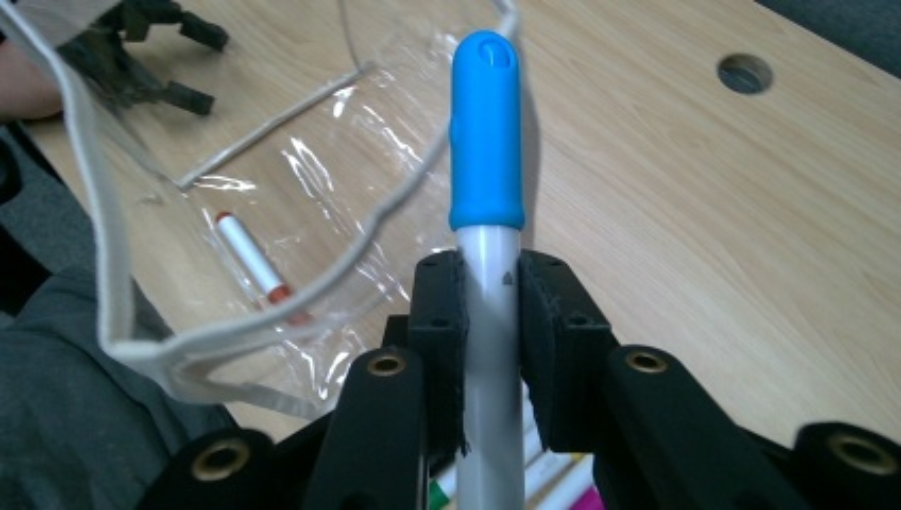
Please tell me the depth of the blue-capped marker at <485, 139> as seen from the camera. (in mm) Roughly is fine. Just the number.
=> 110
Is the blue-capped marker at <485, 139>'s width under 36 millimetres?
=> Yes.
